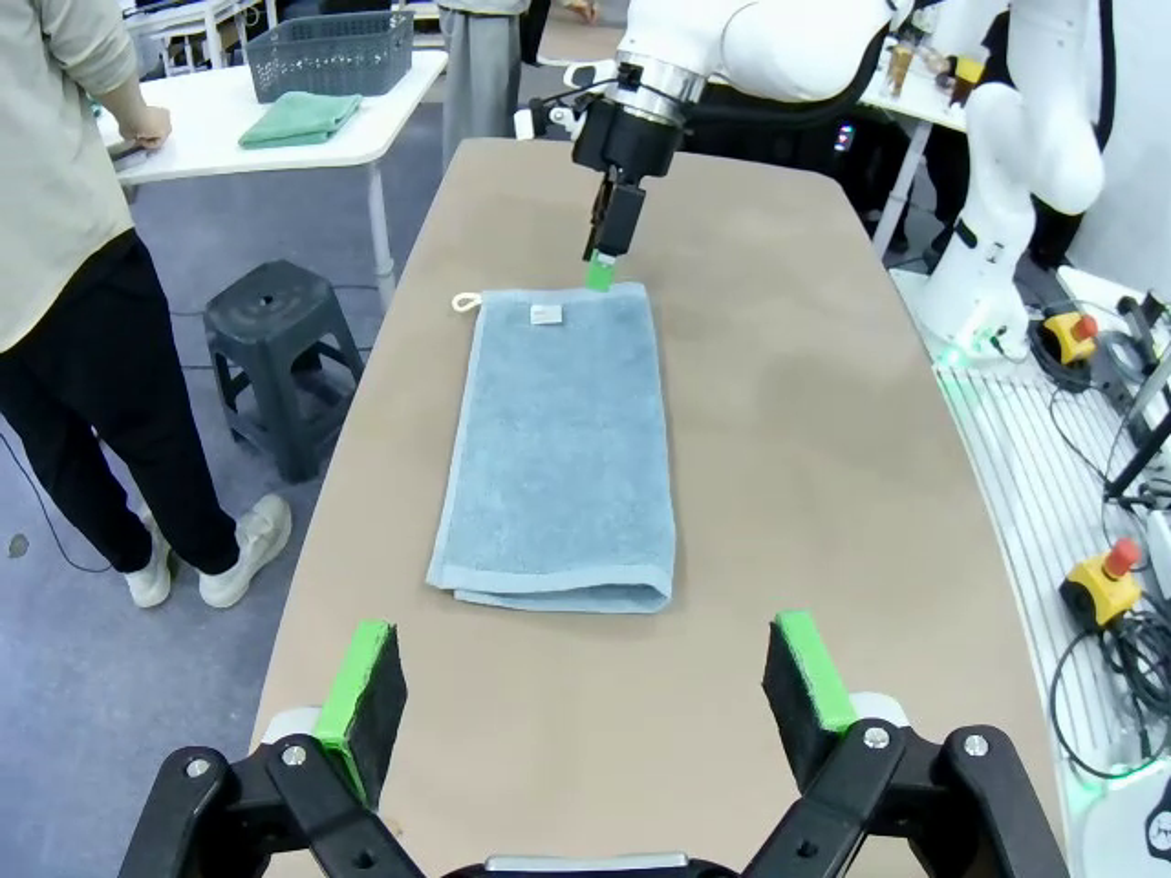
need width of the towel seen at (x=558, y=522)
Just about 17.7 cm.
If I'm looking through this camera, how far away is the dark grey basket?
Its depth is about 102.6 cm.
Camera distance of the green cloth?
Maybe 94.1 cm.
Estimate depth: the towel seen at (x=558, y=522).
That's 50.7 cm.
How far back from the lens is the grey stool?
It's 129.6 cm away.
